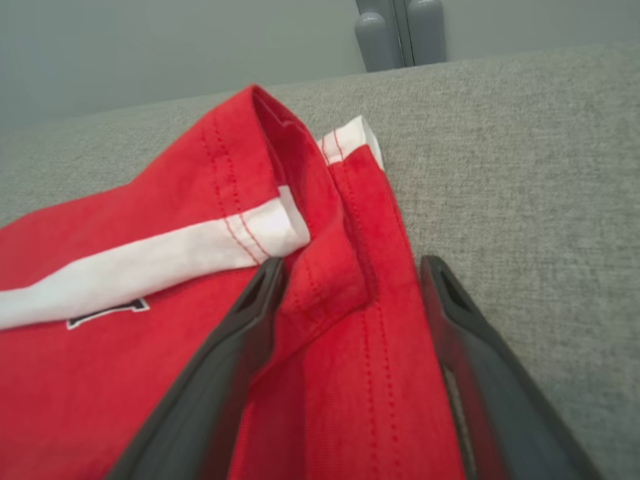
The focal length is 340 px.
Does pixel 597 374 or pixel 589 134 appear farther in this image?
pixel 589 134

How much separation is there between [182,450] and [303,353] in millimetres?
45

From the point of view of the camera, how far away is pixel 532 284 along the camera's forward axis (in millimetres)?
92

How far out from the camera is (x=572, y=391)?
0.08 m

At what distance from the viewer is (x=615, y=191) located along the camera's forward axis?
9.7 centimetres

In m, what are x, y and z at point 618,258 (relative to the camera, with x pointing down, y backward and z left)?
(0.005, -0.087, -0.081)

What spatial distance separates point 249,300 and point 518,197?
0.293ft

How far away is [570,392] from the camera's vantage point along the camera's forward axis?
0.08m

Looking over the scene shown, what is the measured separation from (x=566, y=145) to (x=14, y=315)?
206mm

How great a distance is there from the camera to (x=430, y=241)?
10.8cm

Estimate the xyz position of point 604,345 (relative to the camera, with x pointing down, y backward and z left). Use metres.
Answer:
(0.026, -0.078, -0.069)

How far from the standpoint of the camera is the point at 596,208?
0.10m

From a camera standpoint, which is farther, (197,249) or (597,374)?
(197,249)

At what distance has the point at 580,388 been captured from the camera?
7.5cm

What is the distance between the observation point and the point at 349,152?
12.4cm

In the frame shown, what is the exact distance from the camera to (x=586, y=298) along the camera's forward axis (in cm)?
8.5

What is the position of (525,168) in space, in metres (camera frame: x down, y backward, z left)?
(-0.024, -0.111, -0.070)

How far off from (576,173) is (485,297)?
5.4 centimetres
